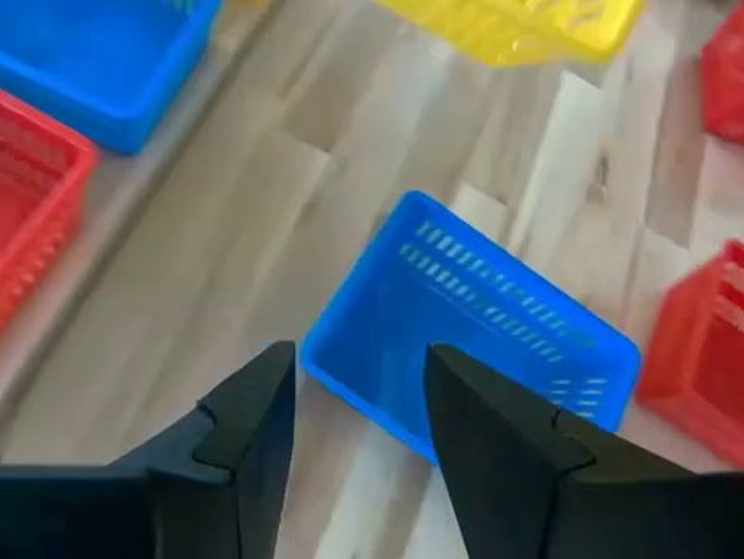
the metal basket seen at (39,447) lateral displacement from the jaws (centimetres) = metal basket not visible
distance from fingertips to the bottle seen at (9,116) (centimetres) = not in this picture
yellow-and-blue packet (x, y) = not in view
the loose blue basket seen at (470,331) offset from the gripper tips along pointing direction (centimetres) = 19.3
